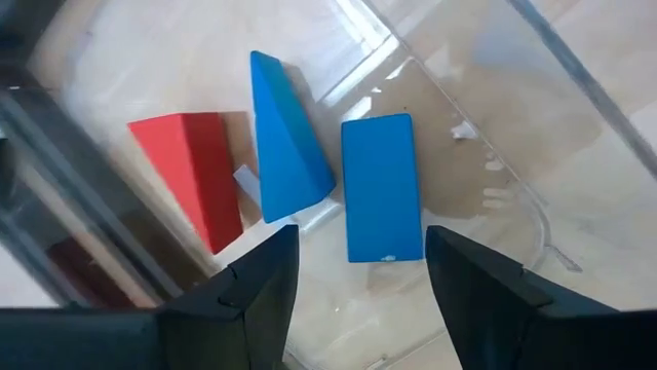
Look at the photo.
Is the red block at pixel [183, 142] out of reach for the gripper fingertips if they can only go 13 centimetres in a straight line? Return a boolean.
False
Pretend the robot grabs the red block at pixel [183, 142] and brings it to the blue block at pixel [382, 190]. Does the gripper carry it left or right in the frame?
Right.
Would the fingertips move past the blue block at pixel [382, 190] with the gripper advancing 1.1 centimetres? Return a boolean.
False
